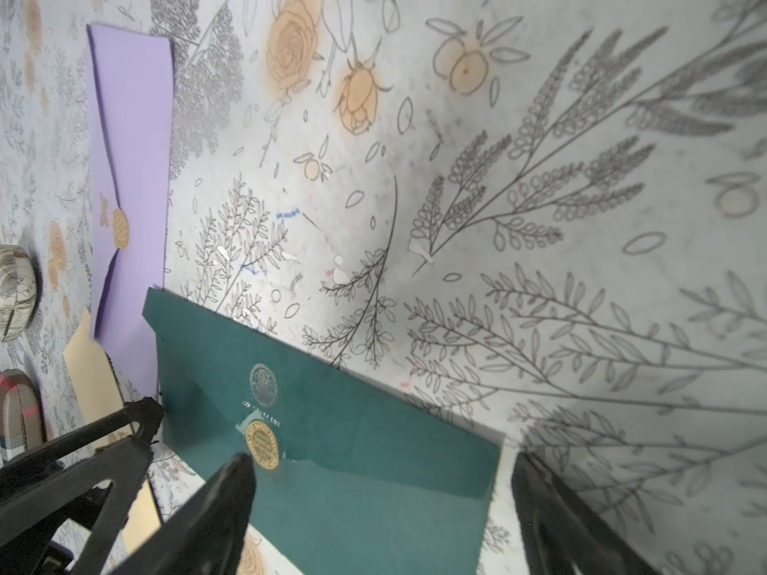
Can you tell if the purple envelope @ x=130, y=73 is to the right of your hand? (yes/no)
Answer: No.
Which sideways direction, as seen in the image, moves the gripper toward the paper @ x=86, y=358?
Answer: Left.
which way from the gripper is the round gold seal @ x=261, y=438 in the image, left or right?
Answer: Left.
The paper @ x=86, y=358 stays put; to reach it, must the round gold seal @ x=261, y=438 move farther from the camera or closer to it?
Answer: Farther.
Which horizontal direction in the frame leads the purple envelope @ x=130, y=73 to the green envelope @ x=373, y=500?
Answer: Right.
